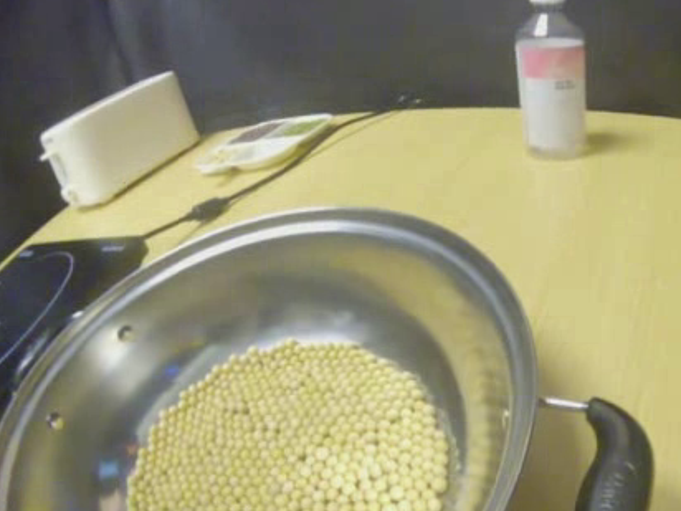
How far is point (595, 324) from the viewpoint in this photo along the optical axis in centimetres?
27.7

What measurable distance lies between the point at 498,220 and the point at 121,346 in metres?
0.289

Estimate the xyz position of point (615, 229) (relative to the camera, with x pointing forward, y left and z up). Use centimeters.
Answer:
(35.7, -19.7, 3.0)

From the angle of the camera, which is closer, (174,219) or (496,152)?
(496,152)

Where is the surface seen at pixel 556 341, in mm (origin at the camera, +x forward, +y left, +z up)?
(275, -120, -53)

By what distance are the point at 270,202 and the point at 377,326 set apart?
12.12 inches

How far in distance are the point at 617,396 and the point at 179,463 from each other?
0.241 meters

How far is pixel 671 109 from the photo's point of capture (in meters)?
0.544

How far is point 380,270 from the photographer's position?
27.9 cm

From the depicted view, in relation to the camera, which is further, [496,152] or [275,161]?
[275,161]

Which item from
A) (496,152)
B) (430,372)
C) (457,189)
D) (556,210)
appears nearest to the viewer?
(430,372)

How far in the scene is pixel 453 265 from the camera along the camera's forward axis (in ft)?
0.778

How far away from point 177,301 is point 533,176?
32.3cm

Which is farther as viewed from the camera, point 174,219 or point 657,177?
point 174,219

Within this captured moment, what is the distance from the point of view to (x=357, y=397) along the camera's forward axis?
26.5cm

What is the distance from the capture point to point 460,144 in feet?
1.868

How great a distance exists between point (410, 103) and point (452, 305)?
1.875 ft

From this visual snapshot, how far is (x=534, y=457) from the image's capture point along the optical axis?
0.215m

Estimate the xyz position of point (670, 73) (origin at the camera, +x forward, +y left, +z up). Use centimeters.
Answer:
(51.9, -35.2, 27.5)

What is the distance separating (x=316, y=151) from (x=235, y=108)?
33.2 centimetres

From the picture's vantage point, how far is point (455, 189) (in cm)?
47.0

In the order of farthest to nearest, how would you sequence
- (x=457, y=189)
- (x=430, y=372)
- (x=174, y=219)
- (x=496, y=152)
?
(x=174, y=219) > (x=496, y=152) > (x=457, y=189) > (x=430, y=372)

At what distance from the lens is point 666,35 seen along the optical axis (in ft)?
1.616
